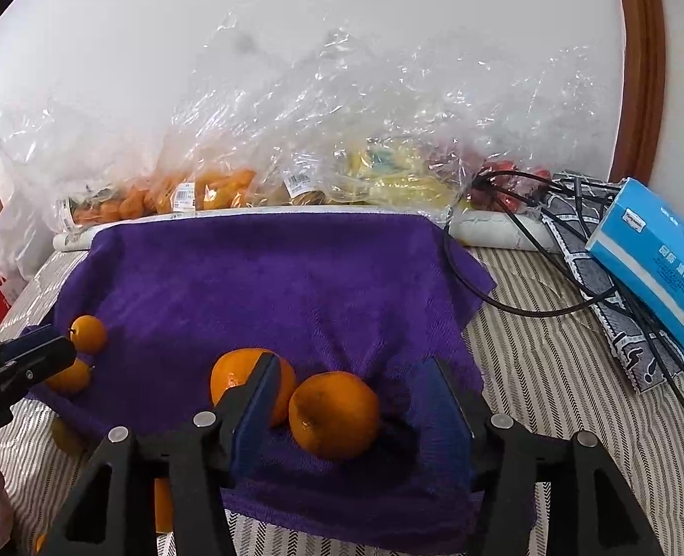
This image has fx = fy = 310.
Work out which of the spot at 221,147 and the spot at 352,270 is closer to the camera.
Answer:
the spot at 352,270
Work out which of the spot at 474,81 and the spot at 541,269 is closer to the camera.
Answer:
the spot at 541,269
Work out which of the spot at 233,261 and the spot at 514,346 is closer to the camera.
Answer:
the spot at 514,346
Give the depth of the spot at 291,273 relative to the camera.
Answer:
24.1 cm
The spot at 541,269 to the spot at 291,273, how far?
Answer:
21.4 cm
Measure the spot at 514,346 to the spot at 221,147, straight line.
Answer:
36.7 cm
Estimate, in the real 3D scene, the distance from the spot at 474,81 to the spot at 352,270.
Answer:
25.3 cm
